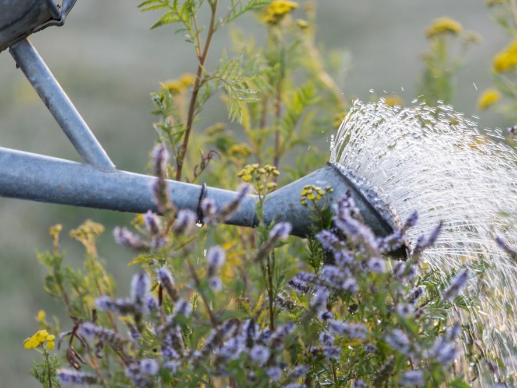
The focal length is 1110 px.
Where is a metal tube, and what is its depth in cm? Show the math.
Location: (60, 106)
Edge pixels: (15, 43), (106, 170)
Apparent size = √((106 − 15)² + (170 − 43)²) = 156 px
Real size ≈ 16.7 cm
Depth = focal length × real size ÷ apparent size = 1110 × 16.7 ÷ 156 = 118.8 cm
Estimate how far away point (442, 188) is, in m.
1.251
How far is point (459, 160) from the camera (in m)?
1.258
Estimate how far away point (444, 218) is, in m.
1.218
